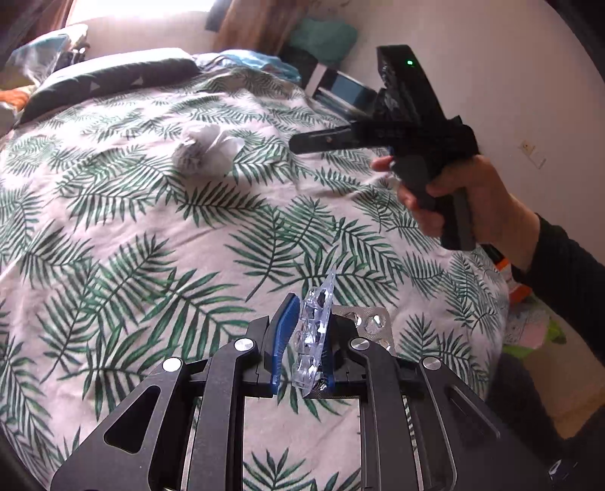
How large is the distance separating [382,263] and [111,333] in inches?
11.53

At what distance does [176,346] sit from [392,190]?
0.447 m

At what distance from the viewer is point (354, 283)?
23.9cm

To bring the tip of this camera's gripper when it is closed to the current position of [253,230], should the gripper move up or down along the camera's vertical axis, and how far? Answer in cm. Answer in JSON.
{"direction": "up", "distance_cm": 5.2}

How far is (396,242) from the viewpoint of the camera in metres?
0.323

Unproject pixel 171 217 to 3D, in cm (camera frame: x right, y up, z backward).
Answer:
(-13.2, 3.0, -21.2)

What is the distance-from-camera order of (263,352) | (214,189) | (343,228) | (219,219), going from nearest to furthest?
1. (263,352)
2. (219,219)
3. (214,189)
4. (343,228)

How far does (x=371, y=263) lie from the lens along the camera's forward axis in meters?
0.273

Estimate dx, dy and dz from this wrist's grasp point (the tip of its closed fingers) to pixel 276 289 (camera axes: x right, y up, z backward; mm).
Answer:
(-21, -3, -75)

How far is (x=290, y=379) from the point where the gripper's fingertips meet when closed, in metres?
0.070

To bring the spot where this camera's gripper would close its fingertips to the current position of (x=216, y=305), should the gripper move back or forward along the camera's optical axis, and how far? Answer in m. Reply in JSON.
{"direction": "forward", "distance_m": 0.044}

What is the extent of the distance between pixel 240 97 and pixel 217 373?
630mm

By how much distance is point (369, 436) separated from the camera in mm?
44

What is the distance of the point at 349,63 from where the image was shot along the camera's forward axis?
142.8 centimetres

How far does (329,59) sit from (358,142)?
1906 millimetres

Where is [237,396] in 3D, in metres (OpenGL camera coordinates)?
(-0.018, -0.043, -0.056)

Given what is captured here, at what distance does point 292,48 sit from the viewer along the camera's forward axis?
1.420 meters

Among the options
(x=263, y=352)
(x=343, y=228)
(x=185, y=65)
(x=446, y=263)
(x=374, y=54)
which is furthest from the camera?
(x=374, y=54)

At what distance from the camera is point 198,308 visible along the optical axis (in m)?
0.168

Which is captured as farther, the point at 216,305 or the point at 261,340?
the point at 216,305

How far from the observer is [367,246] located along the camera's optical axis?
0.960 feet

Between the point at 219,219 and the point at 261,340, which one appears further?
the point at 219,219

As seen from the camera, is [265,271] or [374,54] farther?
[374,54]

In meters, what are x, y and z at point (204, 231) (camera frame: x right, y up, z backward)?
(-0.094, 0.016, -0.217)

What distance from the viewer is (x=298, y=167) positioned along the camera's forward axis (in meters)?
0.359

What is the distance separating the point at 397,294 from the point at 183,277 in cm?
22.8

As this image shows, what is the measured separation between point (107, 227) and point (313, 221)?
0.232m
